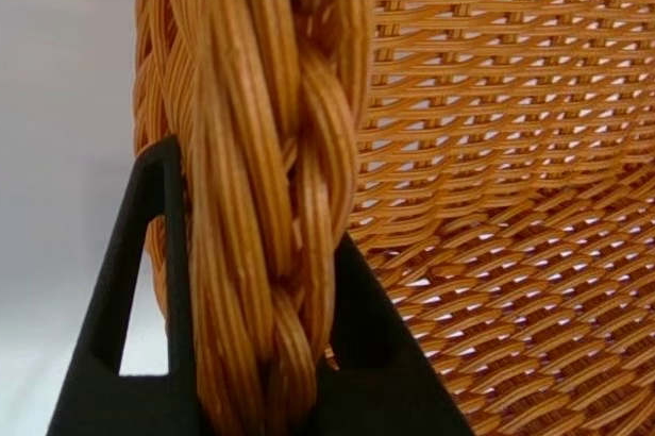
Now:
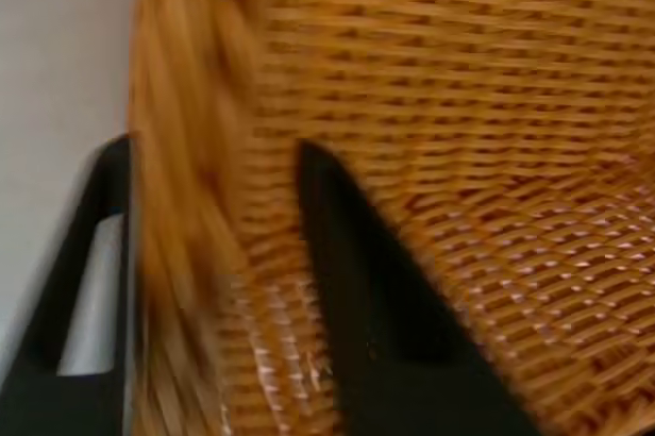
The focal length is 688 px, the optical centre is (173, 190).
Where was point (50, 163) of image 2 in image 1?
[57, 184]
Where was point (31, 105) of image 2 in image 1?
[54, 140]
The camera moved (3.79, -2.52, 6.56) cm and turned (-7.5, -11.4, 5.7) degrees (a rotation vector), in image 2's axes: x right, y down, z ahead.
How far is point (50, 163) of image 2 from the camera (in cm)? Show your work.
Same point in image 1: (57, 184)
Lens distortion: small
Without the rotation = (57, 184) rotated by (7.5, 11.4, -5.7) degrees = (190, 99)
Disparity in x = 190 - 50 = 140 px
Pixels from centre = 190 - 173 = 17 px
Depth = (focal length * move right - pixels from centre * move ahead) / disparity = (688 * 3.79 - 17 * 6.56) / 140 = (2607.52 - 111.52) / 140 = 2496 / 140 = 17.8 cm
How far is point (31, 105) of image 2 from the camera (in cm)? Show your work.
Same point in image 1: (54, 140)
Lens distortion: small
Without the rotation = (54, 140) rotated by (7.5, 11.4, -5.7) degrees = (182, 55)
Disparity in x = 182 - 31 = 151 px
Pixels from centre = 182 - 173 = 9 px
Depth = (focal length * move right - pixels from centre * move ahead) / disparity = (688 * 3.79 - 9 * 6.56) / 151 = (2607.52 - 59.04) / 151 = 2548.48 / 151 = 16.9 cm
